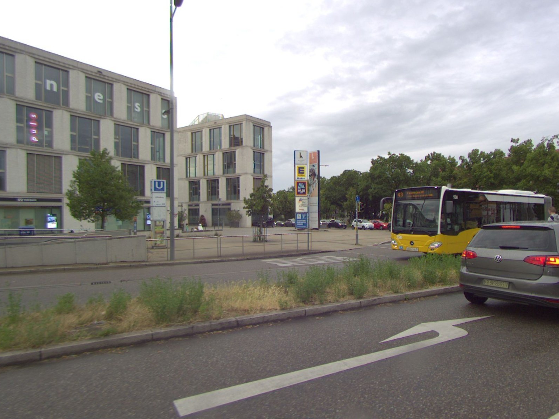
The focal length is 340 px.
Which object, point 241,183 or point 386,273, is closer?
point 386,273

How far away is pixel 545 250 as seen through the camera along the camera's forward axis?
475cm

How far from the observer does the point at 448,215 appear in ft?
47.3

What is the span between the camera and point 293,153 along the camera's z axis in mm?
42802

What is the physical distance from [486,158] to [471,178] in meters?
10.3

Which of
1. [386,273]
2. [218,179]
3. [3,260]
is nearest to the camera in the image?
[386,273]

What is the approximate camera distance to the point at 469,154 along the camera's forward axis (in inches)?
2651

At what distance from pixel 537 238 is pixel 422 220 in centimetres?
1025

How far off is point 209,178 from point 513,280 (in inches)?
2122

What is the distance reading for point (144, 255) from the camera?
13.6 m

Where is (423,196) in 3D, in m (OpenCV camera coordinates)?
(6.02, -0.52, 14.33)

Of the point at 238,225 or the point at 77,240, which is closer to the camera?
the point at 77,240

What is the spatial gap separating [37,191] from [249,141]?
2906 cm

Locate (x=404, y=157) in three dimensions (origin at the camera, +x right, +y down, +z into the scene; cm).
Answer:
(2310, -934, 6368)

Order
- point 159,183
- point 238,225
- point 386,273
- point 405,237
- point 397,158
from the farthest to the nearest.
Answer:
point 397,158 > point 238,225 > point 159,183 > point 405,237 > point 386,273

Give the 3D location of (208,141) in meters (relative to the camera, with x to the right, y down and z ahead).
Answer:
(-11.62, -10.69, 56.29)

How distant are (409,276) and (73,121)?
35.8 meters

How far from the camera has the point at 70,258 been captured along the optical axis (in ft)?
40.8

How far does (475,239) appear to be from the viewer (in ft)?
17.8

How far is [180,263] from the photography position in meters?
12.7

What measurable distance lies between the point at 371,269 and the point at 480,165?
2831 inches

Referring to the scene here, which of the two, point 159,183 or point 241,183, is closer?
point 159,183

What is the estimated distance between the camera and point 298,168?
141ft
